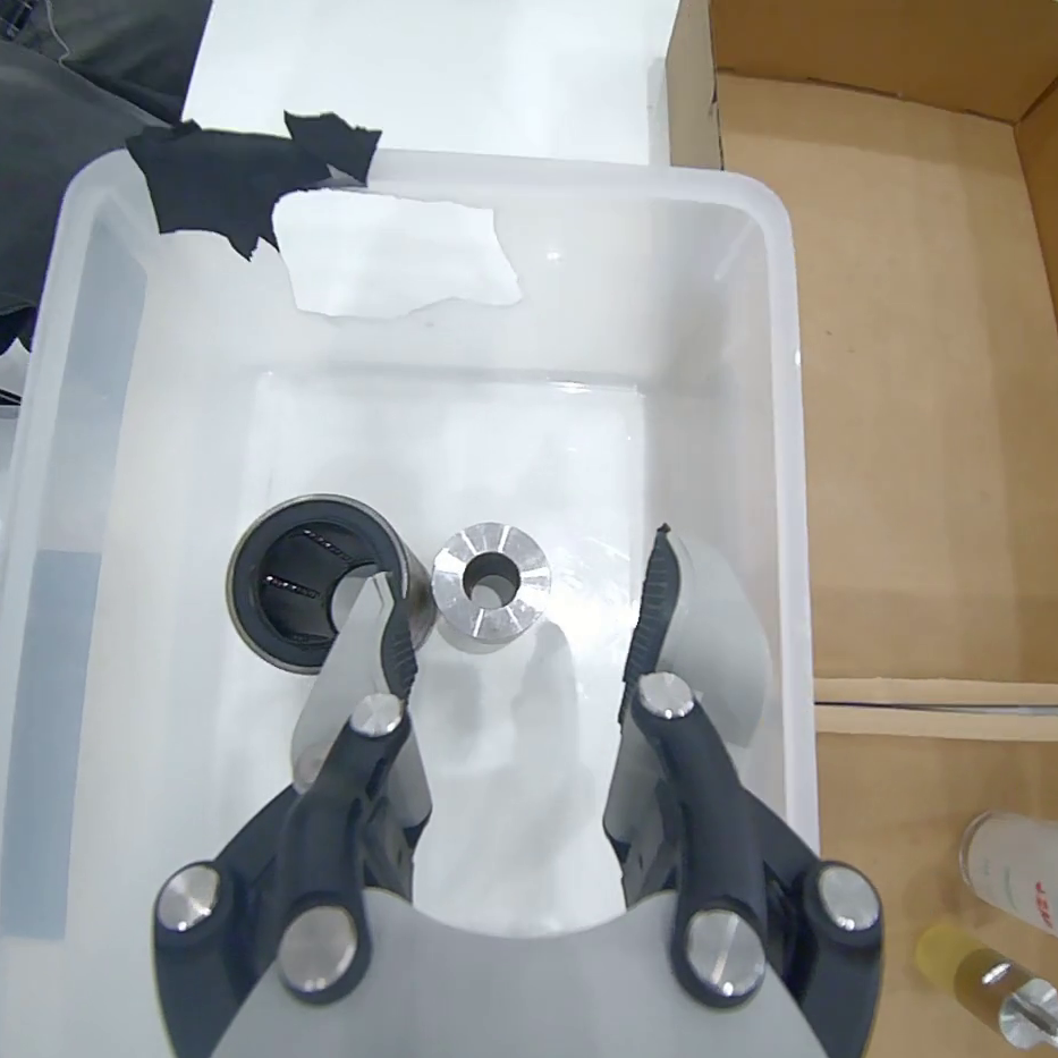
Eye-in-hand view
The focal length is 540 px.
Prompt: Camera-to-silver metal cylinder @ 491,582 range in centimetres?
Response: 18.5 cm.

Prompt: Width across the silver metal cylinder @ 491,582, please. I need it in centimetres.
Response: 3.8 cm.

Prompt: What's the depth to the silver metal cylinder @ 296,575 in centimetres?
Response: 17.6 cm.

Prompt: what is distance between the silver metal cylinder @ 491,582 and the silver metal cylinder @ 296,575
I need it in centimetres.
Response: 6.3 cm.

